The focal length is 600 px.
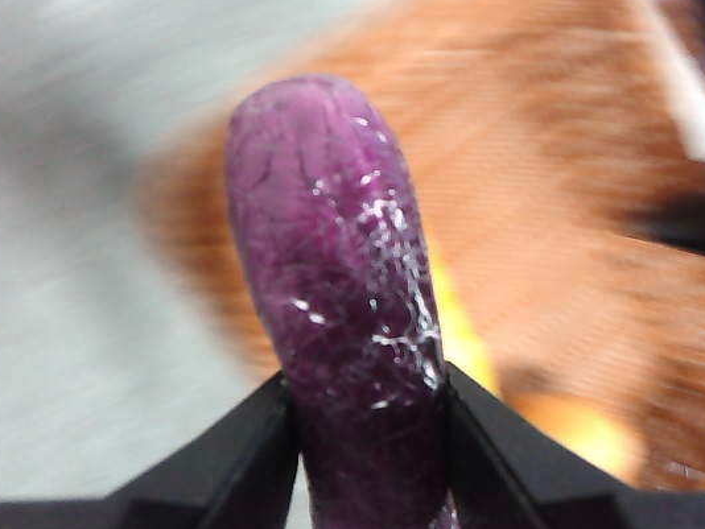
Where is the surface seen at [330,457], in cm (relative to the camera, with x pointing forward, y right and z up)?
(11.2, -0.4, -3.6)

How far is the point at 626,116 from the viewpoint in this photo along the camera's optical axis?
32.6cm

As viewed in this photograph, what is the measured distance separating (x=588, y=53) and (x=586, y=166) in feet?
0.200

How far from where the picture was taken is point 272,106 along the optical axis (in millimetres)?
104

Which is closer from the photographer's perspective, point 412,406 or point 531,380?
point 412,406

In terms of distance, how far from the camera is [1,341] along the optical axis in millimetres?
308

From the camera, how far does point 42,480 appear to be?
0.307 metres

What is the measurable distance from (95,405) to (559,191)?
27.8 cm

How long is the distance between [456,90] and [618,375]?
196 millimetres

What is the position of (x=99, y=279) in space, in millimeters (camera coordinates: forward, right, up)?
(329, -136, -8)

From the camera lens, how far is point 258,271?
10.5cm

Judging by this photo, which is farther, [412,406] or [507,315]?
[507,315]

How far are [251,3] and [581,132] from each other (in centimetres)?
19.6

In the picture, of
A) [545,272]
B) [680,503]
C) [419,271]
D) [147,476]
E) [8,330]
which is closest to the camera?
[680,503]

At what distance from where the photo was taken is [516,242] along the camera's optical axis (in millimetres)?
335

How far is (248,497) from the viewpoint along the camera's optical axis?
9.2cm

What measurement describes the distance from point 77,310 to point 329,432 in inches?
10.13

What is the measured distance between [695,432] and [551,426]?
4.26 inches

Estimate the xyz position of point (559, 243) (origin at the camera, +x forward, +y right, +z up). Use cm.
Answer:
(34.1, 11.9, 1.2)

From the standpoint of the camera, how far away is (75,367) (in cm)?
32.1

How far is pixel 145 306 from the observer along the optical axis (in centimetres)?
33.9

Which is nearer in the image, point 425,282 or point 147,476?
point 147,476

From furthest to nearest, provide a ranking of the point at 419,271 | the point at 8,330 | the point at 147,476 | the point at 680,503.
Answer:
1. the point at 8,330
2. the point at 419,271
3. the point at 147,476
4. the point at 680,503
